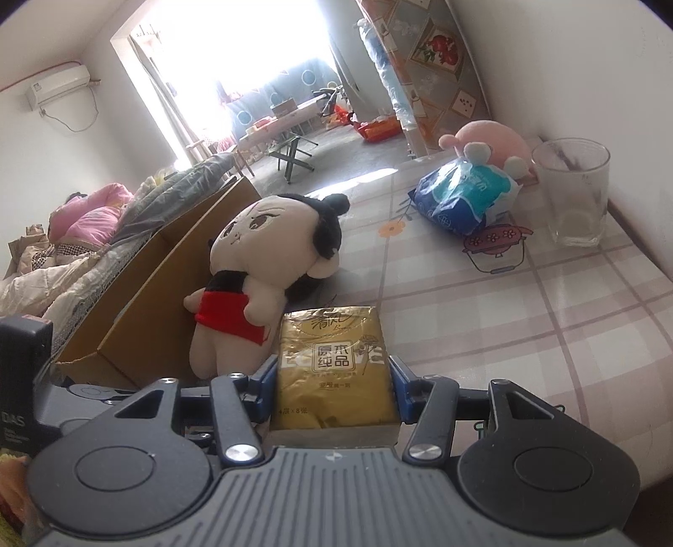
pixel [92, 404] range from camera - 16.8 centimeters
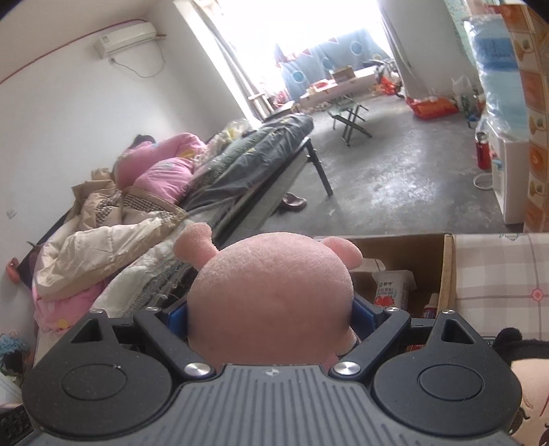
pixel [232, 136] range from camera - 120.5 centimeters
